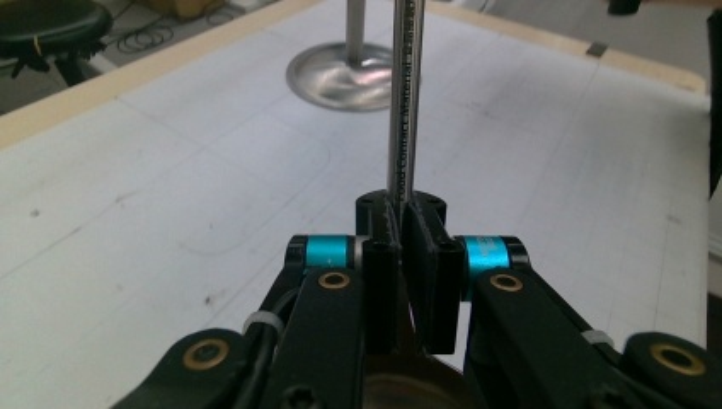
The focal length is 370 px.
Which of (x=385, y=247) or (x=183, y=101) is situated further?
(x=183, y=101)

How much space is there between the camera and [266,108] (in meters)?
0.364

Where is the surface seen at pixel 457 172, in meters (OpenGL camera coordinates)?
(0.081, 0.027, -0.313)

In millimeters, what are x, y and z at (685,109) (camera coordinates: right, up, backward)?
(352, 103, -398)

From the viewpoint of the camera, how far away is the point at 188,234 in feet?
0.851

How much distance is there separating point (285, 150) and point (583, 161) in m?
0.267

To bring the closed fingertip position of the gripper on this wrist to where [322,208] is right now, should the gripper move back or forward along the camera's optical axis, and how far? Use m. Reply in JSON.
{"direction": "forward", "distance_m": 0.166}

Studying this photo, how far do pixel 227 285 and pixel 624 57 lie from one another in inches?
23.10

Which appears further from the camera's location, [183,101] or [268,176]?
[183,101]

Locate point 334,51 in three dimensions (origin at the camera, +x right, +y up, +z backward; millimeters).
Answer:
(-31, 180, -434)

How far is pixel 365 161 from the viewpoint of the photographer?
1.043 feet

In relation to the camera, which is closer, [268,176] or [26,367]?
[26,367]

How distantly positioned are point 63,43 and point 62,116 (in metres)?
0.780

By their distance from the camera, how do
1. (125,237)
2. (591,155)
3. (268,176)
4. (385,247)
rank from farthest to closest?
(591,155), (268,176), (125,237), (385,247)

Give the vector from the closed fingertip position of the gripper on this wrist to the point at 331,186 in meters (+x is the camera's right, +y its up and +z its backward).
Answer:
(-0.034, 0.022, -0.182)

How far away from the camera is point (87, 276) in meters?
0.234

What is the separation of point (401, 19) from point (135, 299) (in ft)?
0.736

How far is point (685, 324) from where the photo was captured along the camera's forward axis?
0.230 meters

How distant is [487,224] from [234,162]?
8.27 inches

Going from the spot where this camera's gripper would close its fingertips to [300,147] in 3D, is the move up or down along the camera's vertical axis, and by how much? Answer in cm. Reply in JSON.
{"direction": "up", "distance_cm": 5.8}

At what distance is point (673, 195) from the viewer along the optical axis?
30.8 centimetres

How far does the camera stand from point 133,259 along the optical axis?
24.4 cm

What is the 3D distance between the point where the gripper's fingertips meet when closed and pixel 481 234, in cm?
17.5

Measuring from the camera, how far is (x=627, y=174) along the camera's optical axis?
323 millimetres

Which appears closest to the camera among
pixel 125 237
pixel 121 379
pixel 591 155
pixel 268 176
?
pixel 121 379

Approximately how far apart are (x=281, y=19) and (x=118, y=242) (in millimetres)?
382

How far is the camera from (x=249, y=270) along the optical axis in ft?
0.794
